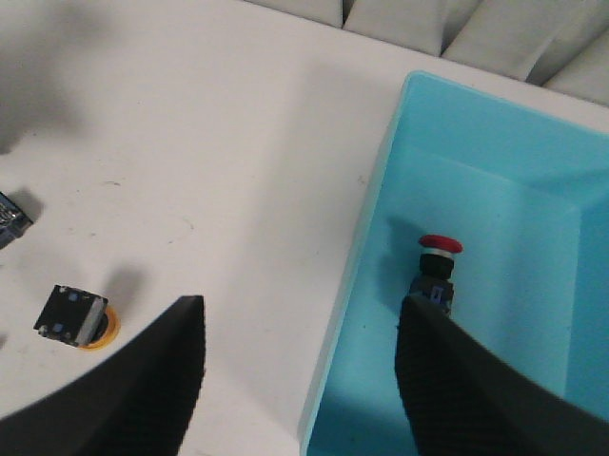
Need depth of pixel (200, 33) from the camera. Reply in plain English.
=> Pixel (200, 33) sits 52.4 cm from the camera.
How far away does pixel (267, 21) sit from the point where this was shot? Reply in plain English.
=> The distance between the lens and pixel (267, 21) is 54.2 cm.
So which is further, pixel (529, 102) or pixel (435, 293)? Reply in plain English.
=> Looking at pixel (529, 102) and pixel (435, 293), the one further back is pixel (529, 102).
